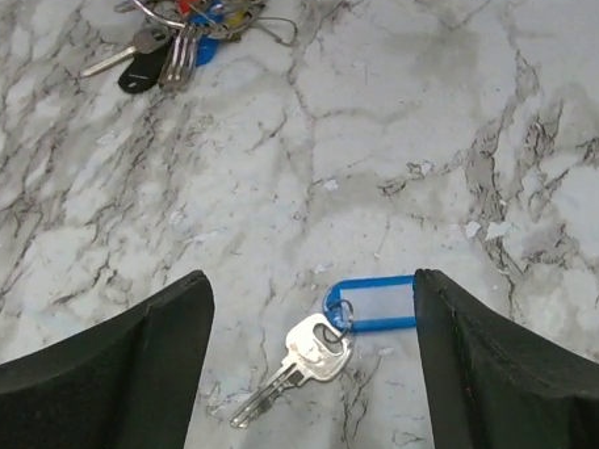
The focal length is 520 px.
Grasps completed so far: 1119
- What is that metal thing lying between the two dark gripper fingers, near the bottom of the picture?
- It's a silver key on a small ring.
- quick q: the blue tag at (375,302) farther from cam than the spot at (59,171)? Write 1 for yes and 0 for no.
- 0
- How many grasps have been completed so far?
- So far, 1119 grasps have been completed.
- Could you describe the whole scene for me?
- Two dark gripper fingers reach in from the bottom corners over a pale marble-patterned surface with grey veins. Between them lies a silver key attached to a blue-edged tag. A bunch of keys with some colourful pieces sits at the top left.
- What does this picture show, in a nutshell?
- It shows a gripper positioned over a key with a blue tag on a marbled surface, with a bunch of other keys farther away.
